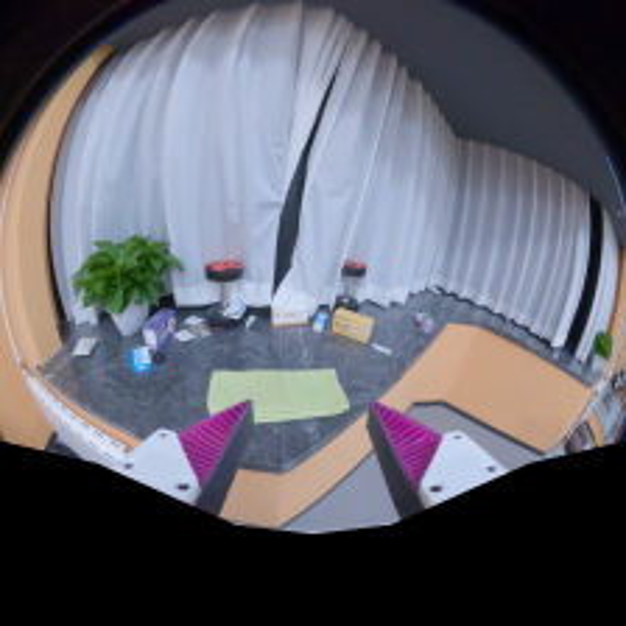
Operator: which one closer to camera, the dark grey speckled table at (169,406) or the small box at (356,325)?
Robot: dark grey speckled table
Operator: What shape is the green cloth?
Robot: Roughly rectangular
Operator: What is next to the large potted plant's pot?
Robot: A purple box is next to the large plant's pot.
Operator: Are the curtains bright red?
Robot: No, the curtains are white.
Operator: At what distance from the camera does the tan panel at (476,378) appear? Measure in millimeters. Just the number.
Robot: 1662
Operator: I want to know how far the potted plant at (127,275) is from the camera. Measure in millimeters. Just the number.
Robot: 652
